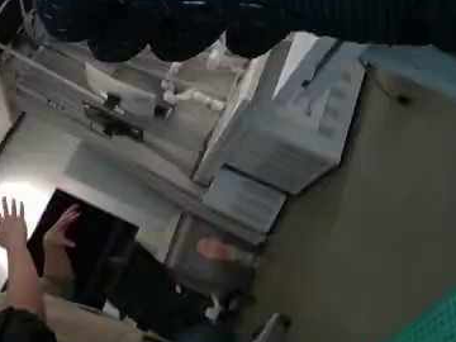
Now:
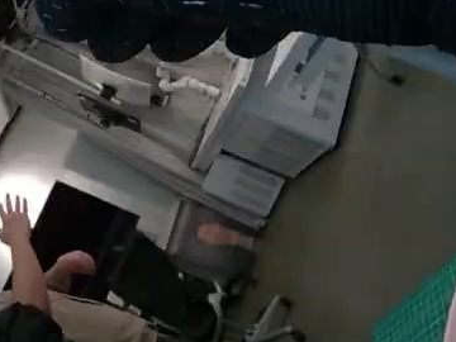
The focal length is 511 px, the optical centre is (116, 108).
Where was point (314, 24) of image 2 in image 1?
on the gripper
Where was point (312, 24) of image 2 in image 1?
on the gripper
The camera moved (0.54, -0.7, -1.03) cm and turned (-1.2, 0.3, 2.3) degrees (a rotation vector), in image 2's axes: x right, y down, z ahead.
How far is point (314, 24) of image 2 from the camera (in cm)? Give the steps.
In image 1: it moves with the camera, so can't triangulate
Depth: about 8.2 cm
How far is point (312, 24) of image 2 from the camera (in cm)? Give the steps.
In image 1: it moves with the camera, so can't triangulate
Depth: about 8.2 cm
